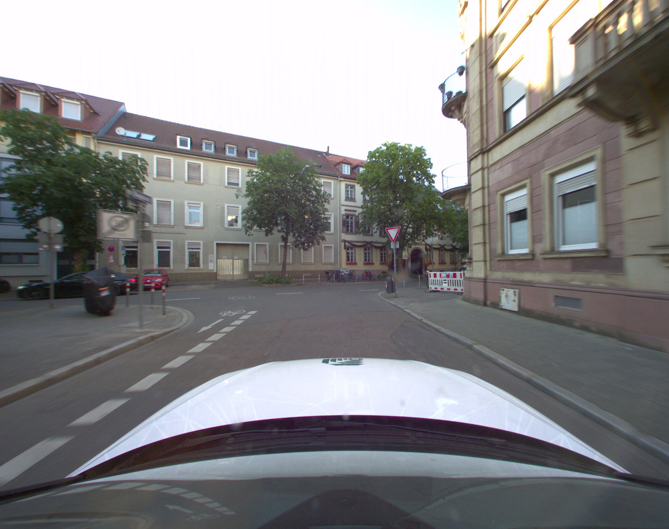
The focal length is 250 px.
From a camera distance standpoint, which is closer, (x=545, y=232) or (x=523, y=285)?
(x=545, y=232)

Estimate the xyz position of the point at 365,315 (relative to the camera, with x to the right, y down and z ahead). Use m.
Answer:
(0.81, 1.59, 7.73)

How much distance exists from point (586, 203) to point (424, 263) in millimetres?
30918

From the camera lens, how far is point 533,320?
20.0 feet

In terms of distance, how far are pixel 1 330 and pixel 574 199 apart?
1454cm

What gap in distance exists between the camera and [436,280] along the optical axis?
1291cm

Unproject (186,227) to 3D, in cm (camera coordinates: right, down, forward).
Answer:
(-1419, -321, 2325)

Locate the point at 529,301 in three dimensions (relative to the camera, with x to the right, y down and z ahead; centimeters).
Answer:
(498, 100, 655)

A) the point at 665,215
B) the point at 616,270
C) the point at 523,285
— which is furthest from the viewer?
the point at 523,285

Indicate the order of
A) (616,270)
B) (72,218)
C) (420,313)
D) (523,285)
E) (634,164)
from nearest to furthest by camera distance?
(634,164)
(616,270)
(523,285)
(420,313)
(72,218)

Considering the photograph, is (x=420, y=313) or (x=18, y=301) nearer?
(x=420, y=313)

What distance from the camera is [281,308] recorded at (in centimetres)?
910

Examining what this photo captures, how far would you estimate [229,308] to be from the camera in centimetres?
920

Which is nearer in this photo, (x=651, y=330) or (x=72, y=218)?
(x=651, y=330)

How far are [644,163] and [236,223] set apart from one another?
27193 millimetres

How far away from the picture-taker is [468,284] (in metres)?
9.33

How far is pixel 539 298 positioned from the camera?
20.5 feet

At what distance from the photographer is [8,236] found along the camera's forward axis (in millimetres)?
18418

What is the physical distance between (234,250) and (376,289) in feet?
53.1

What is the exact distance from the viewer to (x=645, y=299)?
161 inches

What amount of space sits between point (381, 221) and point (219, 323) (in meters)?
23.8

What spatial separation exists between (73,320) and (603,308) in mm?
12973

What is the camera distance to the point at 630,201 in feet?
14.2
